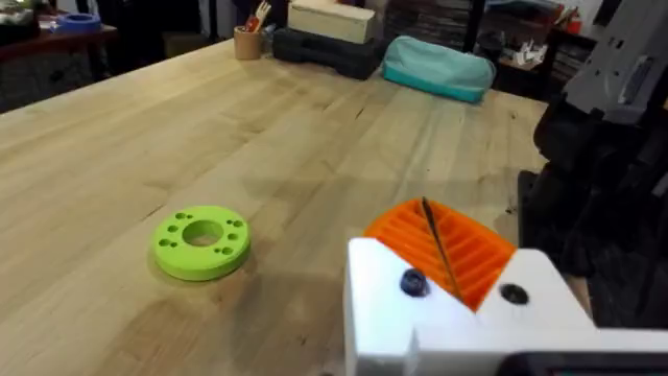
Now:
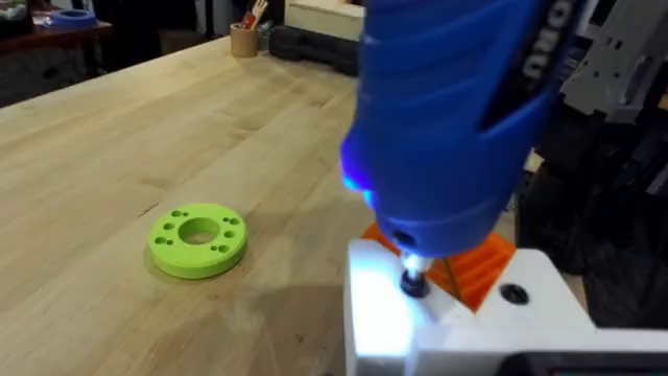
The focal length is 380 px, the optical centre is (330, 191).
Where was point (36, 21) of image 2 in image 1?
[42, 25]
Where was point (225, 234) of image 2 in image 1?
[229, 236]
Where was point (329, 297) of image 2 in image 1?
[332, 297]
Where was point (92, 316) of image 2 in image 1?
[97, 318]
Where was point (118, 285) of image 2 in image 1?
[123, 287]
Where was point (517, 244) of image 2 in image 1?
[519, 245]
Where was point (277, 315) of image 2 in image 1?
[280, 317]
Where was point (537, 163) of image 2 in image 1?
[541, 164]
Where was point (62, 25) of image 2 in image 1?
[67, 29]
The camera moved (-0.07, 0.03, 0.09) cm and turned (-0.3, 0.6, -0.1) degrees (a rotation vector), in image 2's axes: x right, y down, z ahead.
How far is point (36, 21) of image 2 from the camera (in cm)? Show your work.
Same point in image 1: (42, 25)
Lens distortion: small
With the camera's turn undone = (42, 25) rotated by (0.3, -0.6, 0.1) degrees = (35, 21)
Parallax in x = 35 - 36 = -1 px, too small to triangulate
Depth ≈ 117.8 cm
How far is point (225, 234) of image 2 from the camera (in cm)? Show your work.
Same point in image 1: (229, 236)
Lens distortion: small
With the camera's turn undone = (229, 236) rotated by (0.3, -0.6, 0.1) degrees = (225, 234)
Parallax in x = 225 - 225 = 0 px, too small to triangulate
Depth ≈ 36.4 cm
